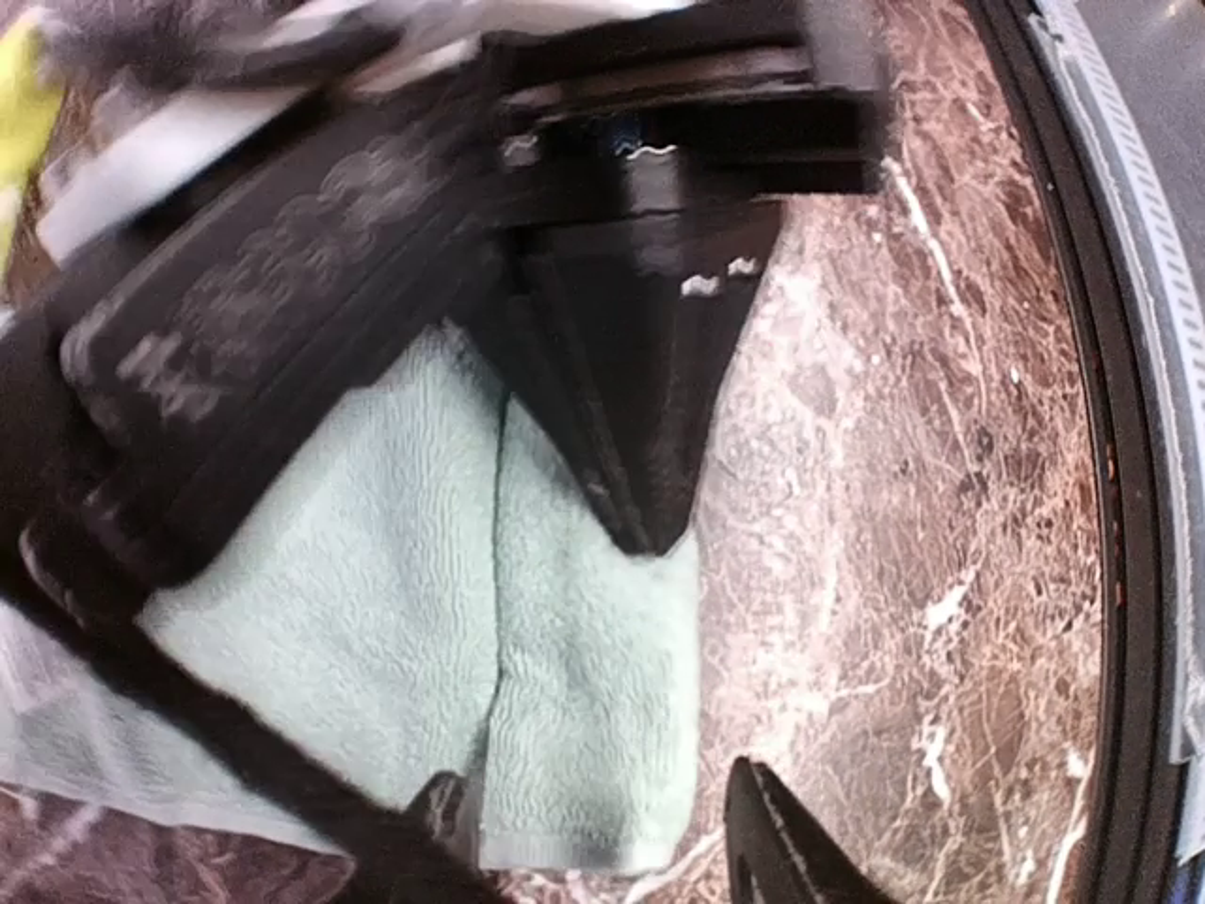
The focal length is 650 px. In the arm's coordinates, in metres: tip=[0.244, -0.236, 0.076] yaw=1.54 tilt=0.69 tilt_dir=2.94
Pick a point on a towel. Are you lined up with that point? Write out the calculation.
Towel: at (424, 607)
Spot straight below the gripper: (580, 756)
Error right in the image ≈ -0.033 m
Error up in the image ≈ 0.031 m
Image right, in the arm's axes = (cos(yaw), sin(yaw)) = (cos(1.54), sin(1.54)) = (0.031, 1.000)
Image up, in the arm's axes = (-sin(yaw), cos(yaw)) = (-1.000, 0.031)
Move = error right * image right + error up * image up = -0.033 * (0.031, 1.000) + 0.031 * (-1.000, 0.031) = (-0.032, -0.032) m
New position = tip + move = (0.244, -0.236) + (-0.032, -0.032) = (0.212, -0.268) m
Distance to move = sqrt((-0.032)^2 + (-0.032)^2) = 0.045 m
Lined up (within 0.02 m)? 0.045 >= 0.02, so no
